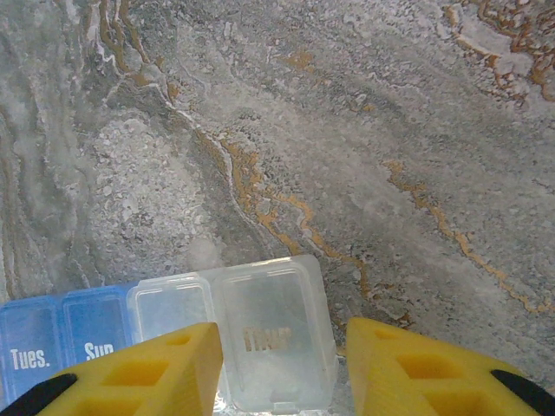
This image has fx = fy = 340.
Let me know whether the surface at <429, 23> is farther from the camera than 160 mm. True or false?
False.
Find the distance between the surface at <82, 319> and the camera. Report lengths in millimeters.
It's 109 mm away.
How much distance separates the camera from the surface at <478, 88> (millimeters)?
Maybe 97 mm.
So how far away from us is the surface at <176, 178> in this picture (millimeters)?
The surface at <176, 178> sits about 124 mm away.
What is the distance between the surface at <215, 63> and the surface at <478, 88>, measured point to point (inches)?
About 3.3 in, straight-line.
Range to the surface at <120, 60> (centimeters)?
Around 13.1 cm.
